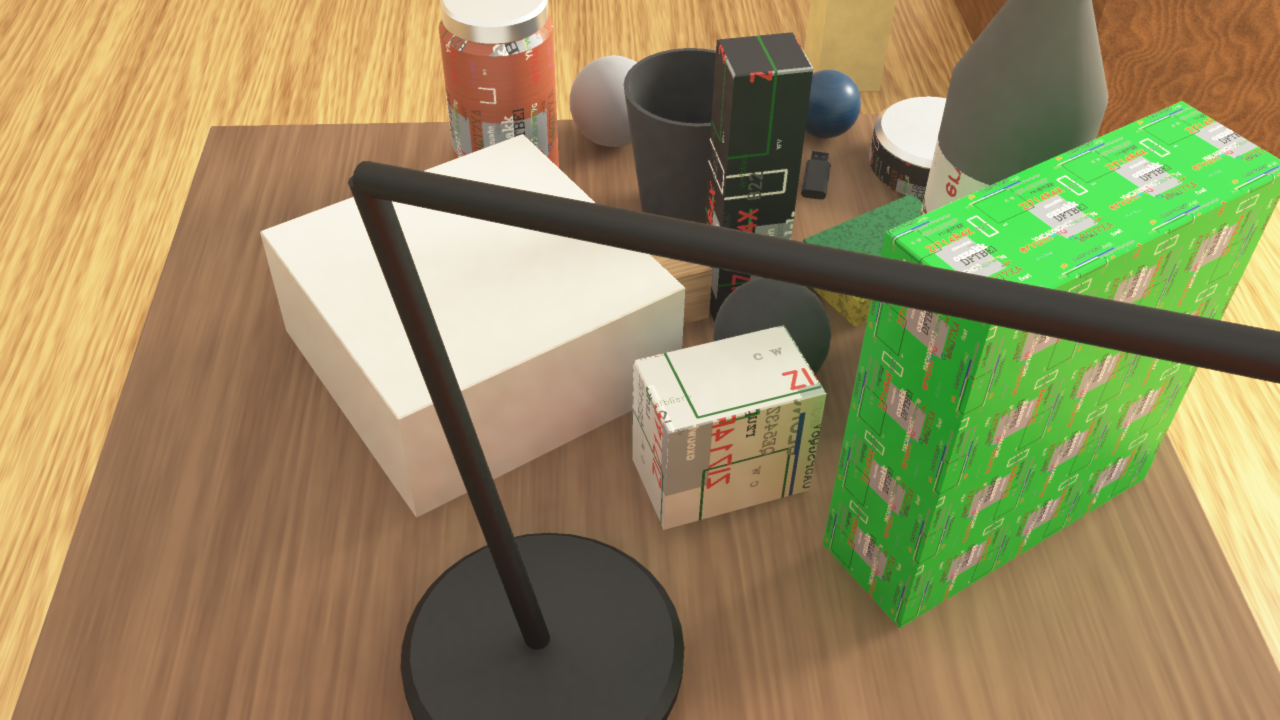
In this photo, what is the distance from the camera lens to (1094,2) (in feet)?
5.916

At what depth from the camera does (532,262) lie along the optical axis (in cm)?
67.0

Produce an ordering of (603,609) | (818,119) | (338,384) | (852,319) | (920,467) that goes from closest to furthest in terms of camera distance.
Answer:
(920,467)
(603,609)
(338,384)
(852,319)
(818,119)

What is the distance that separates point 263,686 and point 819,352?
1.096 ft

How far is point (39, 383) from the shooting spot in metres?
1.694

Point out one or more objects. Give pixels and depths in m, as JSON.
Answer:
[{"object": "box", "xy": [725, 425], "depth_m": 0.597}]

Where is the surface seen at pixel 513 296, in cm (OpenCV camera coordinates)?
(-6.7, -3.4, 65.1)

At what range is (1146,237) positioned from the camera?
48.6 cm

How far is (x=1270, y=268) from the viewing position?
1.903 metres

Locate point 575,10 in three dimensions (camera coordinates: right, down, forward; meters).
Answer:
(-0.128, -0.693, 2.427)

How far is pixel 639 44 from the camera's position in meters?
2.341

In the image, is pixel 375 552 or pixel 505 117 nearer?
pixel 375 552

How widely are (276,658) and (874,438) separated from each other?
30.1 cm

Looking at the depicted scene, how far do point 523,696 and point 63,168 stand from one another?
1.806m

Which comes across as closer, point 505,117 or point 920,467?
point 920,467

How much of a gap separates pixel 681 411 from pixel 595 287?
0.099 m

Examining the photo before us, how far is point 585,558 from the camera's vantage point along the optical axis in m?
0.606

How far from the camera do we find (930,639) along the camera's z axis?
1.958 ft
